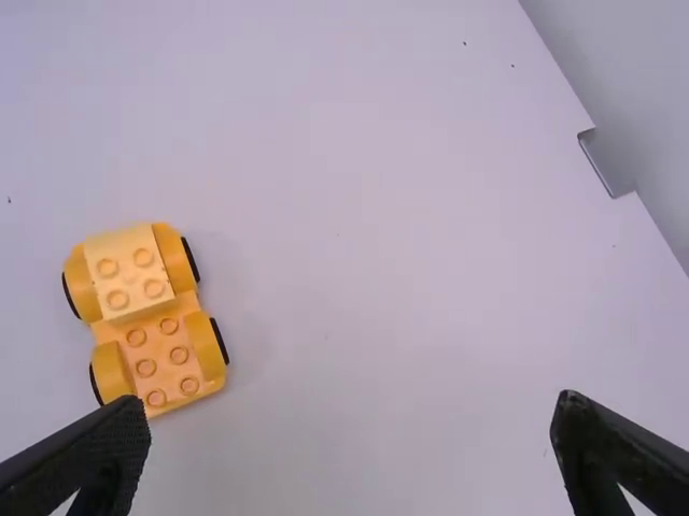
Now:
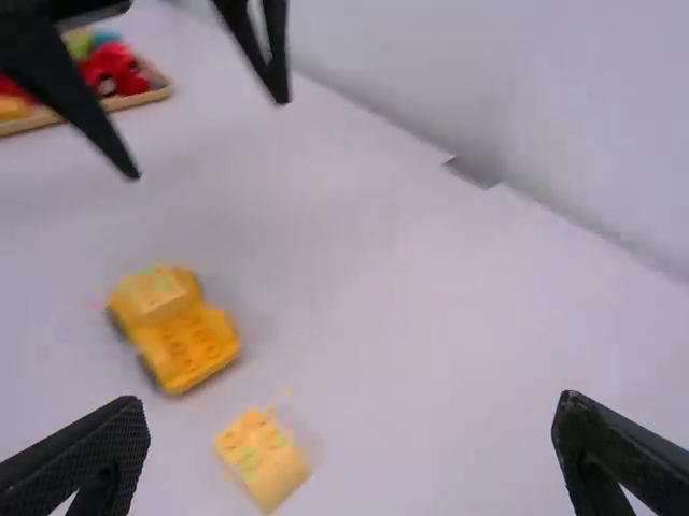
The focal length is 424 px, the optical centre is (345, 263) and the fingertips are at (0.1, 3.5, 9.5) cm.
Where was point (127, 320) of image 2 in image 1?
[82, 312]
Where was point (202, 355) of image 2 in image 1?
[177, 387]
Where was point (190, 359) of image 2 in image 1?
[158, 389]
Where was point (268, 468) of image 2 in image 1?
out of view
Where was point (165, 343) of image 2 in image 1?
[128, 357]
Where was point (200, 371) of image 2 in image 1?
[168, 408]
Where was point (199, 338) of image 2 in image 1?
[177, 359]
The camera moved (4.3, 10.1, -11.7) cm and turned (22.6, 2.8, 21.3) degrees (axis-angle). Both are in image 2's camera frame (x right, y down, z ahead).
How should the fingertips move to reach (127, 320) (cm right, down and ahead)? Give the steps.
Same point in image 1: (82, 312)
Lens distortion: small
Without the rotation = (82, 312) rotated by (-22.6, -2.8, -21.3) degrees = (77, 629)
Disparity in y = 629 − 320 = 309 px
Pixels from centre = 629 − 263 = 366 px
Depth = (focal length × move down − pixels from centre × move ahead) ÷ disparity = (424 × 10.1 − 366 × (-11.7)) ÷ 309 = (4282.4 − (-4282.2)) ÷ 309 = 8564.6 ÷ 309 = 27.7 cm
Right of the camera ≈ -14.4 cm
Down from the camera ≈ 3.8 cm
Offset = (right, down, depth) − fingertips = (-14.4, 3.8, 27.7) − (0.1, 3.5, 9.5) = (-14.5, 0.3, 18.2) cm
Between the fingers? no
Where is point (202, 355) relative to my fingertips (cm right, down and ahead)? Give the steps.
Same point in image 1: (177, 387)
Lens distortion: small
Without the rotation = (177, 387) rotated by (-22.6, -2.8, -21.3) degrees = (214, 688)
Disparity in y = 688 − 355 = 333 px
Pixels from centre = 688 − 263 = 425 px
Depth = (focal length × move down − pixels from centre × move ahead) ÷ disparity = (424 × 10.1 − 425 × (-11.7)) ÷ 333 = (4282.4 − (-4972.5)) ÷ 333 = 9254.9 ÷ 333 = 27.8 cm
Right of the camera = (x − centre x) × depth ÷ focal length = (202 − 345) × 27.8 ÷ 424 = -9.4 cm
Down from the camera = (y − centre y) × depth ÷ focal length = (355 − 263) × 27.8 ÷ 424 = 6.0 cm
Offset = (right, down, depth) − fingertips = (-9.4, 6.0, 27.8) − (0.1, 3.5, 9.5) = (-9.5, 2.5, 18.3) cm
Between the fingers? no
